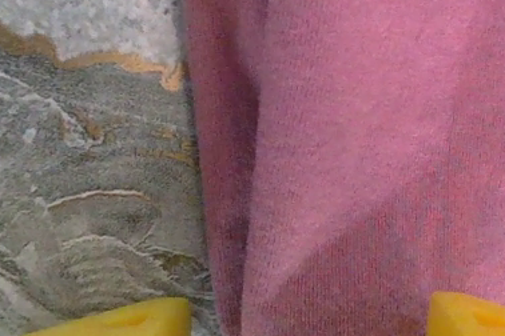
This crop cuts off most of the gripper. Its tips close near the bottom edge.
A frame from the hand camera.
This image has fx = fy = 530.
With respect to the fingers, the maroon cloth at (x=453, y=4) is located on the right.
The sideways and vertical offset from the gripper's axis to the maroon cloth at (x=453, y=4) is 2.5cm right and 5.1cm up.
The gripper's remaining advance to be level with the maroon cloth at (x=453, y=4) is 2.3cm.
